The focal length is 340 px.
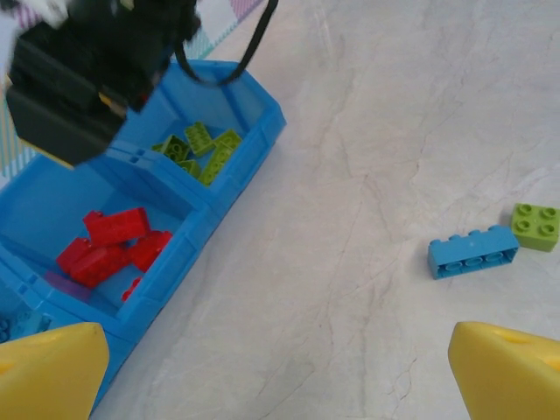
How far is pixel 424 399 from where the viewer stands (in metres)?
0.254

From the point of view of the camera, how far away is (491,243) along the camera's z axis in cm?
27.1

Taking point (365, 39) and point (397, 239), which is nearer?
point (397, 239)

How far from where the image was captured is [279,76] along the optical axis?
1.787 feet

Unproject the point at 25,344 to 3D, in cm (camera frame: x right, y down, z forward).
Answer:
(-5.6, 3.0, 7.6)

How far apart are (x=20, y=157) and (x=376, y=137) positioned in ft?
1.718

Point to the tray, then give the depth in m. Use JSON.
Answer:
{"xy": [237, 184], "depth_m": 0.390}

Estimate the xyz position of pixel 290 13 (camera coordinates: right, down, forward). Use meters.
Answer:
(0.029, -0.376, 0.648)

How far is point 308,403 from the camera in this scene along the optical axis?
0.914 ft

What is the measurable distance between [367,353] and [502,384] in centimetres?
22.8

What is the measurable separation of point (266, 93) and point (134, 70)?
8.60 inches

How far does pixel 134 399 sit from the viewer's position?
1.075 feet

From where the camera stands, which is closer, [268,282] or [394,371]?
[394,371]

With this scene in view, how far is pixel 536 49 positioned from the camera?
404mm

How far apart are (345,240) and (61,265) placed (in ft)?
1.110

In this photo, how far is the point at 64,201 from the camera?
457mm

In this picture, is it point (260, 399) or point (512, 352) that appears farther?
point (260, 399)

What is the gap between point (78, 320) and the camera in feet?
0.967
